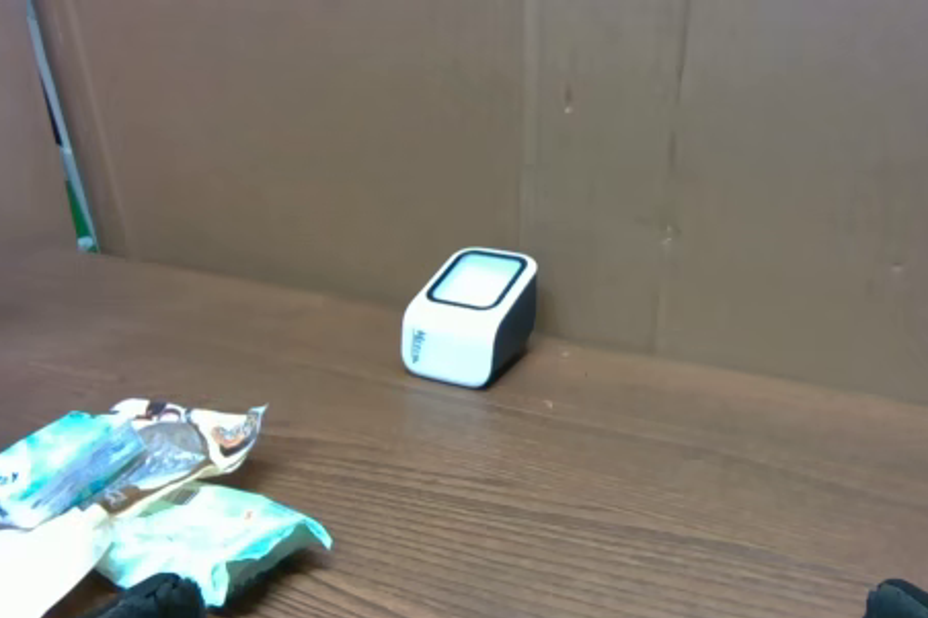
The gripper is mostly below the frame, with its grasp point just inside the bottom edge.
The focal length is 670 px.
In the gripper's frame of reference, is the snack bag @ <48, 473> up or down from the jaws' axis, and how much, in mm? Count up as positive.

-123

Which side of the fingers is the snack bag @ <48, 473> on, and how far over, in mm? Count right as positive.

-263

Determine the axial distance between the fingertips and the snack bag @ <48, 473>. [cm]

21.8

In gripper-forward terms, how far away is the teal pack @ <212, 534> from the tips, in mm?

204

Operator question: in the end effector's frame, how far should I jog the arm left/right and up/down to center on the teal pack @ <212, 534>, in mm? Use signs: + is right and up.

(-175, -151)

